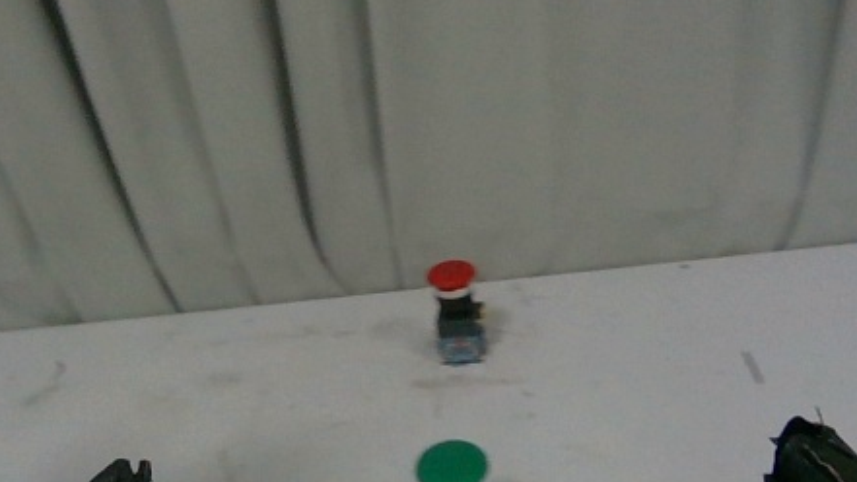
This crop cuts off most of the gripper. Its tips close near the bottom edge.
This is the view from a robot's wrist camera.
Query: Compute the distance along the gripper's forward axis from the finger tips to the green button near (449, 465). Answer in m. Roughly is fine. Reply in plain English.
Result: The gripper's remaining advance to be level with the green button near (449, 465) is 0.23 meters.
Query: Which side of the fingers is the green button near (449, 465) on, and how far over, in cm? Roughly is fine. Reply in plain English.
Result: Compared with the fingertips, the green button near (449, 465) sits off to the side by 4 centimeters right.
